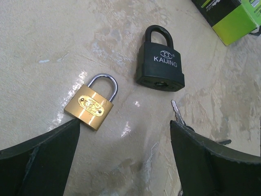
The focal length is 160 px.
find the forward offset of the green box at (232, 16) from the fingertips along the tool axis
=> 0.18 metres
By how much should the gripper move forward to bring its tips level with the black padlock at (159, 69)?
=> 0.06 metres
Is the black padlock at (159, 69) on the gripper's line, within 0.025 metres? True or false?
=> false
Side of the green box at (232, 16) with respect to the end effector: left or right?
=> right
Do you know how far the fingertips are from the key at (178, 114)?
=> 0.08 metres
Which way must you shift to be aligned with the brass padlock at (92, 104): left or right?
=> left
